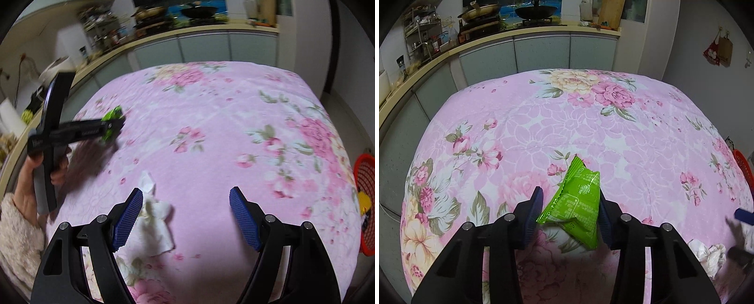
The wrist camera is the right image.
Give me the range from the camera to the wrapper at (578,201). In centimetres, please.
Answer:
9 cm.
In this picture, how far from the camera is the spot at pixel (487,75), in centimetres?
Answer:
73 cm.
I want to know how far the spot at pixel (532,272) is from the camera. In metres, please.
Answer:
0.08 m.
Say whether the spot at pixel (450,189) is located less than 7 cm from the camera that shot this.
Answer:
No.
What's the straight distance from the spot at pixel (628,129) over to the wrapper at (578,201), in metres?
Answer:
0.13 m.
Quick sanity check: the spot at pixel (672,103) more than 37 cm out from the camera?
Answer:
No.
